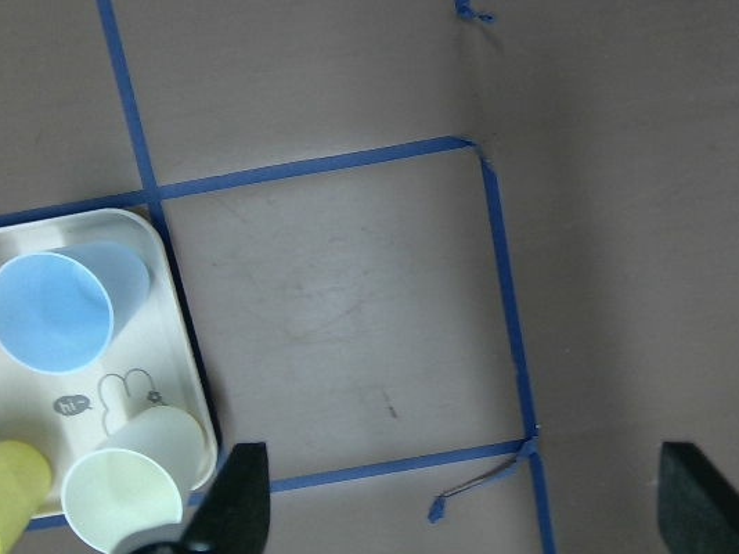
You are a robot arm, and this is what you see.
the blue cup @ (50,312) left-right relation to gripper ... left
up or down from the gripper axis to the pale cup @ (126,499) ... down
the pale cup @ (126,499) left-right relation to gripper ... left
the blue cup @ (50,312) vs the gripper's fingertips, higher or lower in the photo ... higher
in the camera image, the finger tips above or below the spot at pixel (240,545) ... above
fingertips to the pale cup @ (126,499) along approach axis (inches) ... 11.0
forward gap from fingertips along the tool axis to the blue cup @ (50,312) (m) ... 0.270
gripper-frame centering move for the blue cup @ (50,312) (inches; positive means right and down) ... -10.4, 1.3
